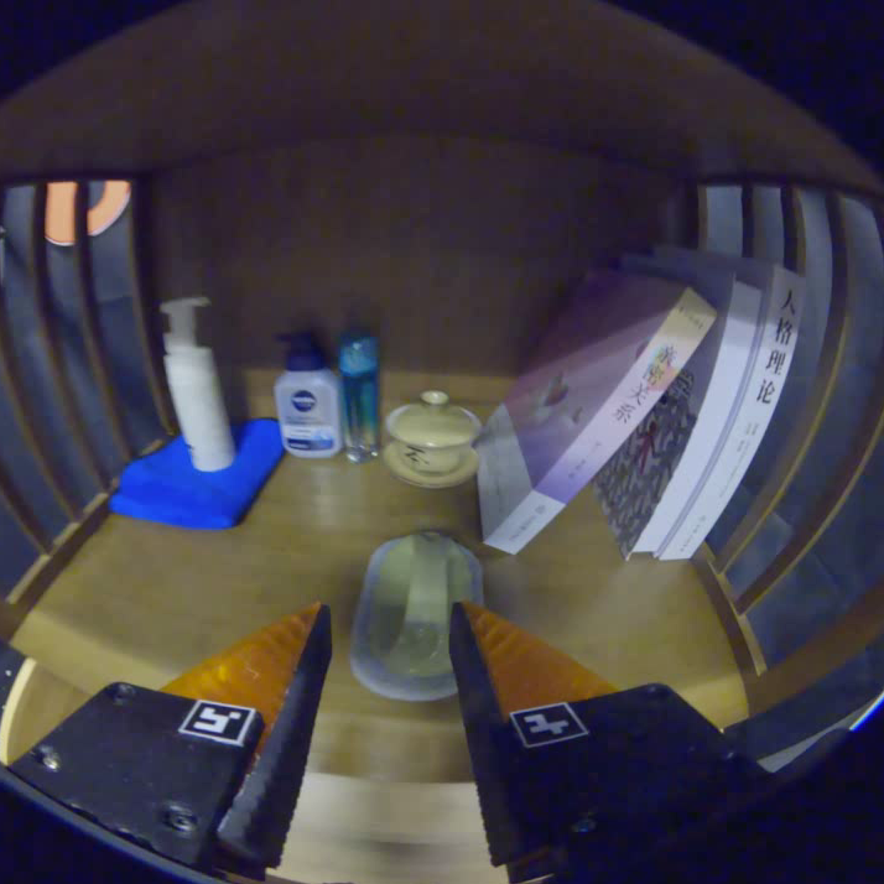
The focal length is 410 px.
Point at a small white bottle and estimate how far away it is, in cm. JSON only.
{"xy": [310, 385], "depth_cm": 34.9}
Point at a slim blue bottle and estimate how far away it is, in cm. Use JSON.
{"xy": [359, 344], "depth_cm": 32.1}
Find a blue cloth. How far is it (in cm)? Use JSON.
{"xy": [177, 497], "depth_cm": 30.6}
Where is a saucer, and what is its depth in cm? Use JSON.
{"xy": [436, 481], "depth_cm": 34.7}
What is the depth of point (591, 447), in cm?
22.7
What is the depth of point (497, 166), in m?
0.24
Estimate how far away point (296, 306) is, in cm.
33.8
